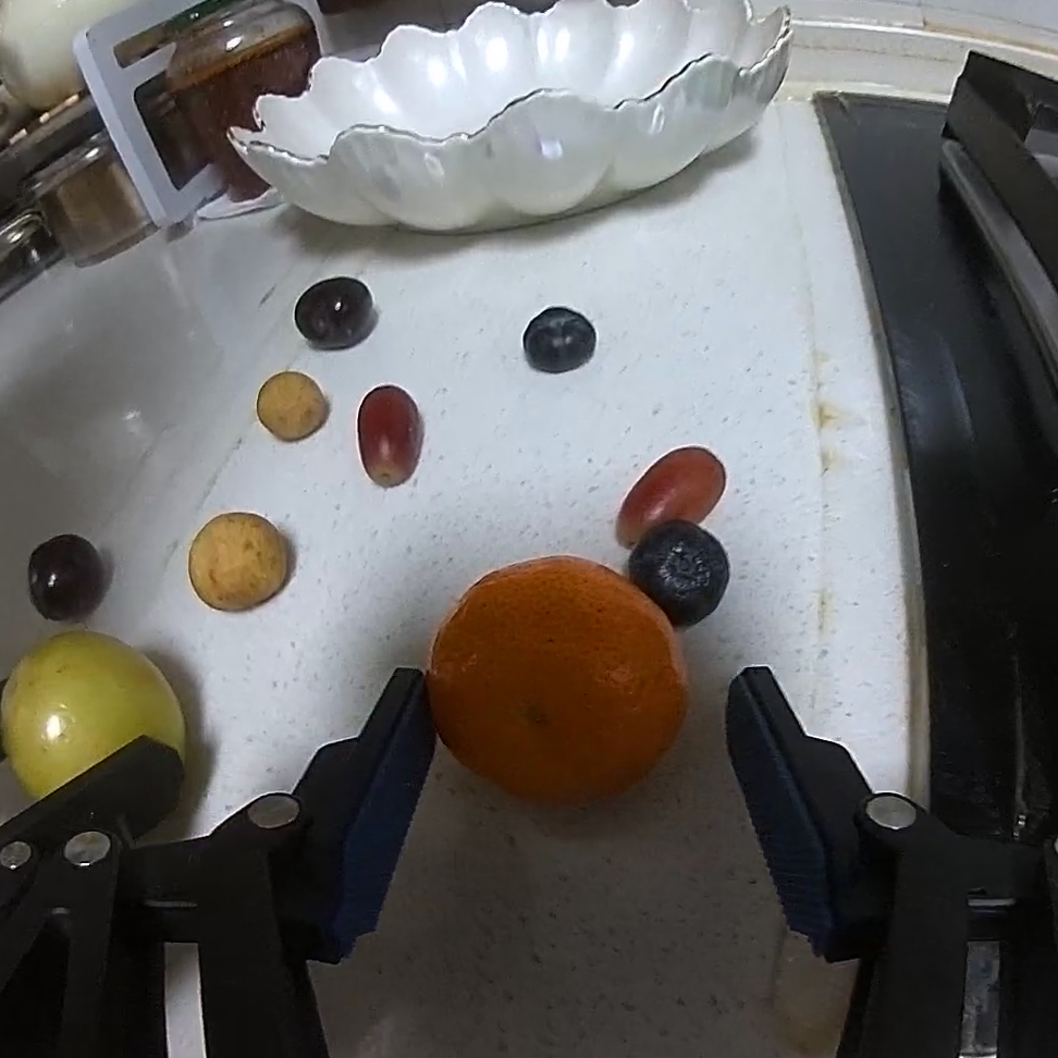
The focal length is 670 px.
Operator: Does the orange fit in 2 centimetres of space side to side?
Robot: No
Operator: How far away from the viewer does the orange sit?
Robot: 10.1 centimetres
